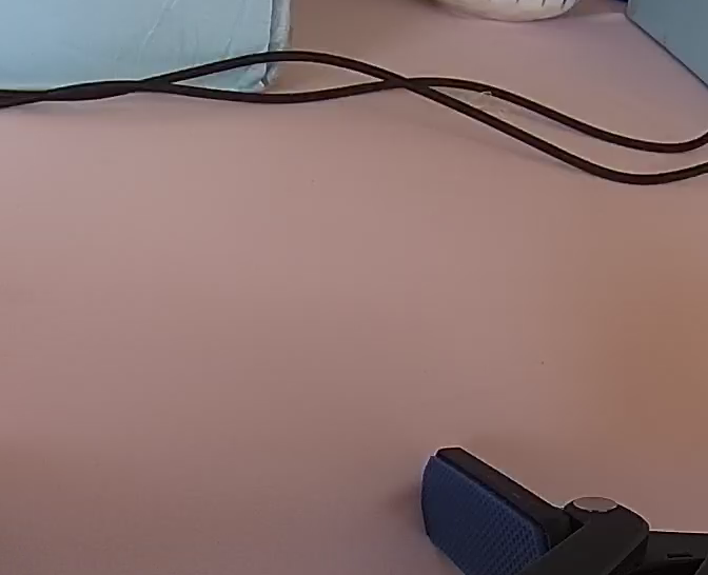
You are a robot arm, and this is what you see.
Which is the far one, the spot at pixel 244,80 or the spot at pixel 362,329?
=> spot at pixel 244,80
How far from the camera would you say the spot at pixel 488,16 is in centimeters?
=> 37.9
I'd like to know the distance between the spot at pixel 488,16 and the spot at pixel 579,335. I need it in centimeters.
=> 22.9
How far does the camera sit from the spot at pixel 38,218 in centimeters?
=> 20.9
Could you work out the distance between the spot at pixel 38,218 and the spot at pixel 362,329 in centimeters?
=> 9.7
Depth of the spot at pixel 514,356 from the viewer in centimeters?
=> 19.3
